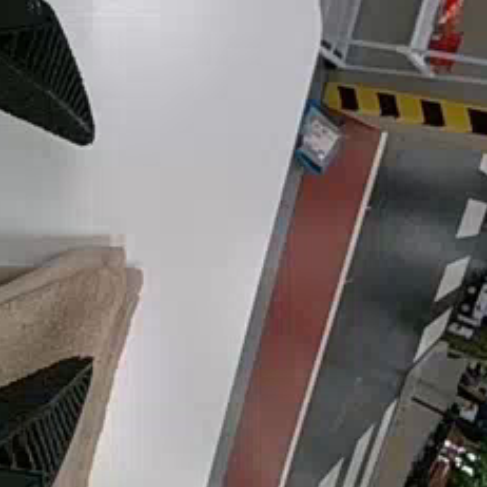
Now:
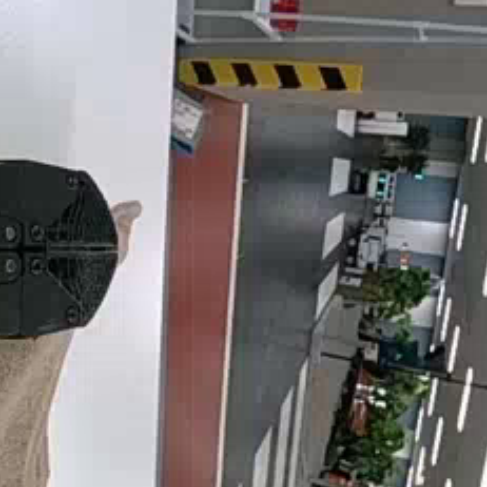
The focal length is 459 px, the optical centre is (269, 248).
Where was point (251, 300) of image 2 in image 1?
[350, 327]
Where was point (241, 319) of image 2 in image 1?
[335, 343]
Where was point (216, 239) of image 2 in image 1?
[327, 260]
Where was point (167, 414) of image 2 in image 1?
[243, 417]
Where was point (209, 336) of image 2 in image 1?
[300, 352]
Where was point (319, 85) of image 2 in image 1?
[465, 127]
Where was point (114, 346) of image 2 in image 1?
[192, 365]
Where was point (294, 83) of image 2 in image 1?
[438, 121]
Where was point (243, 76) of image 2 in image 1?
[386, 107]
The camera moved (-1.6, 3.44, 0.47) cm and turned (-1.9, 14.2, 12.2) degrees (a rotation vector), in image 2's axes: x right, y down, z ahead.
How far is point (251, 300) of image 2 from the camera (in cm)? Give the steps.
In image 1: (350, 327)
Lens distortion: small
Corrected for the turn = (350, 327) rotated by (1.9, -14.2, -12.2) degrees = (249, 304)
Disparity in y = 304 - 300 = 4 px, too small to triangulate
Estimated depth ~ 366.5 cm
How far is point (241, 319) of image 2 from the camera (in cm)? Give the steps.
In image 1: (335, 343)
Lens distortion: small
Corrected for the turn = (335, 343) rotated by (1.9, -14.2, -12.2) degrees = (238, 323)
Disparity in y = 323 - 319 = 4 px, too small to triangulate
Estimated depth ~ 350.0 cm
